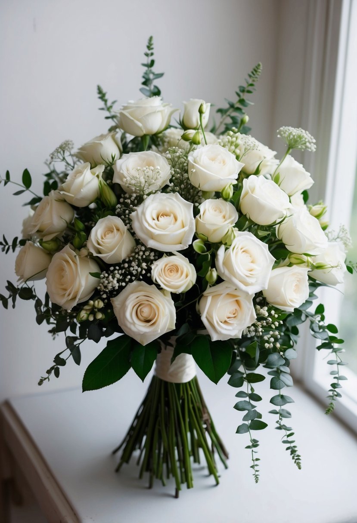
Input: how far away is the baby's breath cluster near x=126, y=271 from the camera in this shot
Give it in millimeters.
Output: Roughly 818 millimeters.
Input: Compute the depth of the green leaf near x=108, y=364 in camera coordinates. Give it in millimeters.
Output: Around 825 millimeters.
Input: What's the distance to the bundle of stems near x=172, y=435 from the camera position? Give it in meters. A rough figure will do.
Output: 0.92 meters from the camera.
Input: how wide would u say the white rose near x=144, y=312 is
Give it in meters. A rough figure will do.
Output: 0.07 meters wide.
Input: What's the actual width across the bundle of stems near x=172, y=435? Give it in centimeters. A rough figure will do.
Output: That'd be about 14 centimeters.
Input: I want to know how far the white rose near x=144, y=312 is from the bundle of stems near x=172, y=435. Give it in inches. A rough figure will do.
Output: Best guess: 8 inches.
